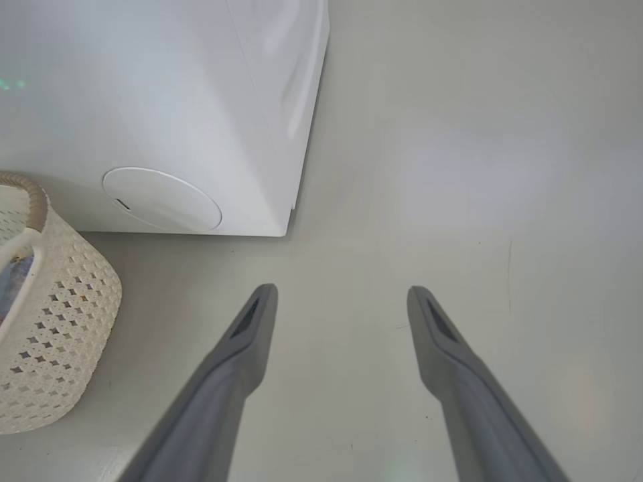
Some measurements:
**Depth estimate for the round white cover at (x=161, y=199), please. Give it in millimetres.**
294 mm.

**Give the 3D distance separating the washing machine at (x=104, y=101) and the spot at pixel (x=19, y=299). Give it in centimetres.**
Approximately 14.9 cm.

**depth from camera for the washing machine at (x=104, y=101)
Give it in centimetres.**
Looks like 20.3 cm.

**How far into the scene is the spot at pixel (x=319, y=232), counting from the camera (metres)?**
0.347 m, roughly.

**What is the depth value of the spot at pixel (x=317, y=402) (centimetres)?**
Approximately 26.3 cm.

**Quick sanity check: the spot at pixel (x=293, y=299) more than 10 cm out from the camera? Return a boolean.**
true

